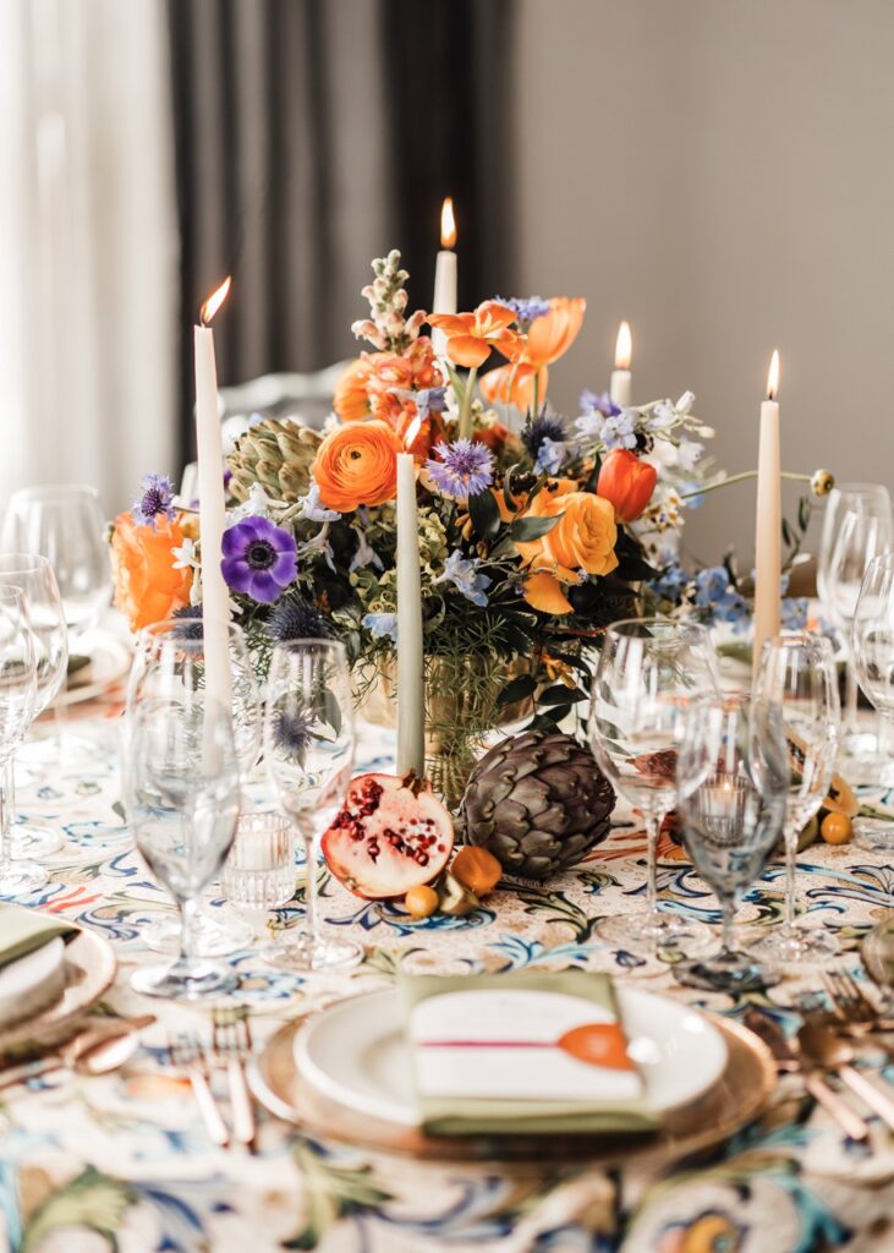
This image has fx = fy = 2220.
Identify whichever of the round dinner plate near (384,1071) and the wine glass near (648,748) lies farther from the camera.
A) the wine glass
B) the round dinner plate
A) the wine glass

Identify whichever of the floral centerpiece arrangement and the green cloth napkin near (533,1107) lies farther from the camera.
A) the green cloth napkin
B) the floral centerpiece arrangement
B) the floral centerpiece arrangement

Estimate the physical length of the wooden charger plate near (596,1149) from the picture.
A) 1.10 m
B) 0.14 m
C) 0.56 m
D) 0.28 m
D) 0.28 m

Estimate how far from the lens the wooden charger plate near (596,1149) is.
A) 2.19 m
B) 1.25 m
B) 1.25 m

